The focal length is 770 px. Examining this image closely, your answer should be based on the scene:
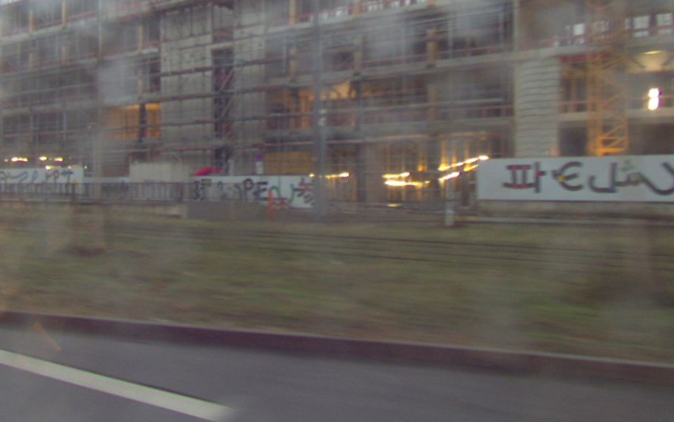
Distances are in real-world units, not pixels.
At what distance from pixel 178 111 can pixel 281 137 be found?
1094cm

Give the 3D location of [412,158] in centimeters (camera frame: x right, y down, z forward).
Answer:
(555, -391, 5989)

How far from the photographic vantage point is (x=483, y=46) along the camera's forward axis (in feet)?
185

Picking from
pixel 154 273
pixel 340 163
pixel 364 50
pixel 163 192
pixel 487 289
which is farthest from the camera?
pixel 340 163

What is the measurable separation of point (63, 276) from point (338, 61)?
1965 inches

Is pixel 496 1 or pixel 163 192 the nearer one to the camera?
pixel 496 1

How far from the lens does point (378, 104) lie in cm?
6169

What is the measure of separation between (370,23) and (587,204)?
65.7 feet

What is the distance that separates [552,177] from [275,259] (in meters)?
25.9

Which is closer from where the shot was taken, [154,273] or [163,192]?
[154,273]

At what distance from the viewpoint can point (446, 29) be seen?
52551mm

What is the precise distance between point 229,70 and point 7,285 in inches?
1905

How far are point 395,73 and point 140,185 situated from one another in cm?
2014

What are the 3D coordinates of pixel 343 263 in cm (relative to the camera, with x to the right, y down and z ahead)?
(9, 99, 1556)

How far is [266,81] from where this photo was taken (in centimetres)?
5710

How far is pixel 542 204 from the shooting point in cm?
3950

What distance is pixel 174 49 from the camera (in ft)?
204

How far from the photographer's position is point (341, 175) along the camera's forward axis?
169 feet

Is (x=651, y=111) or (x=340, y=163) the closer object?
(x=651, y=111)

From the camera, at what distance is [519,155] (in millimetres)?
47167

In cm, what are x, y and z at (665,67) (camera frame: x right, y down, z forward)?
(1879, -818, 4790)

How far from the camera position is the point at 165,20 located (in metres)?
62.5

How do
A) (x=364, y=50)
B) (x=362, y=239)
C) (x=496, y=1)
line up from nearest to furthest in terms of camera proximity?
(x=362, y=239) < (x=496, y=1) < (x=364, y=50)
